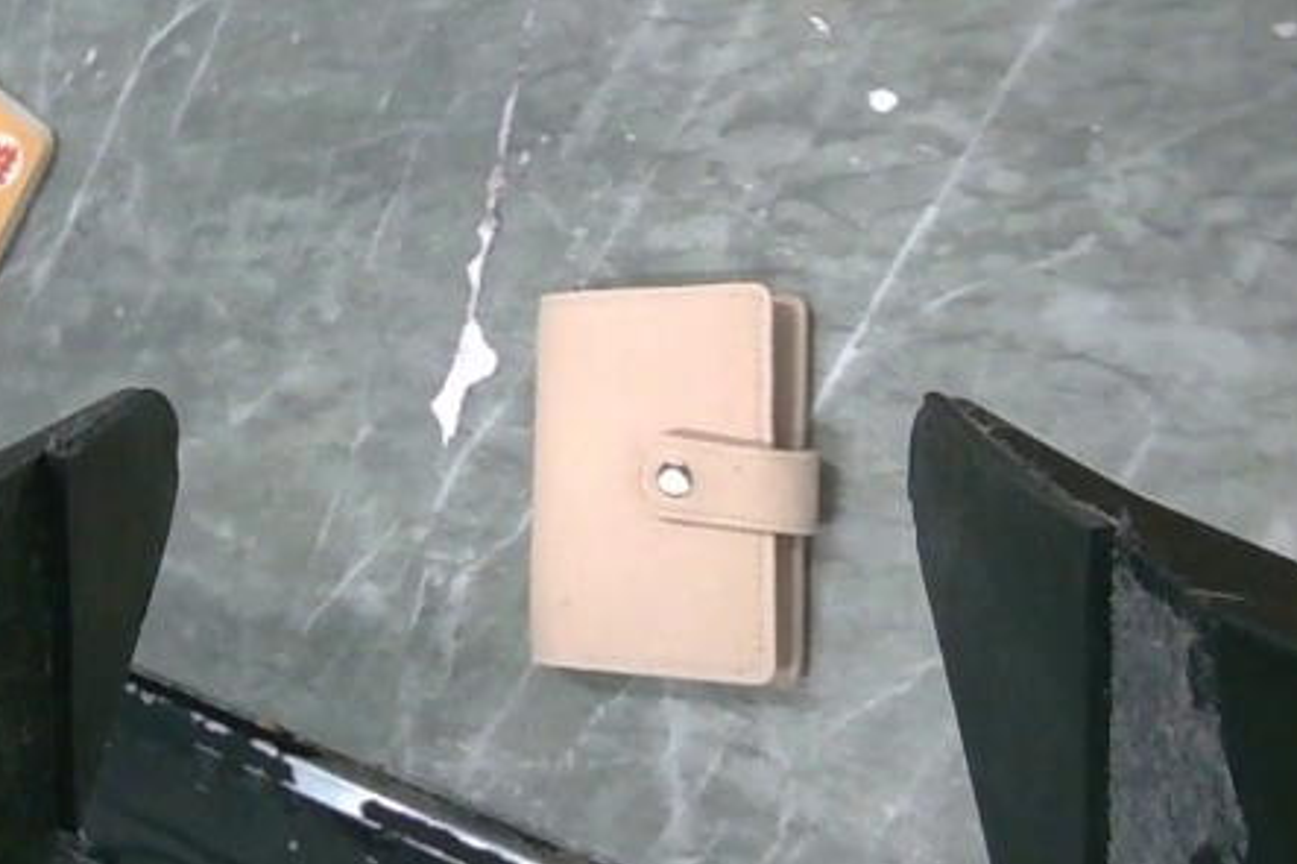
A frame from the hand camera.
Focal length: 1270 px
Could a parallel gripper set to 3 cm close around the card holder at column 671, row 461?
No
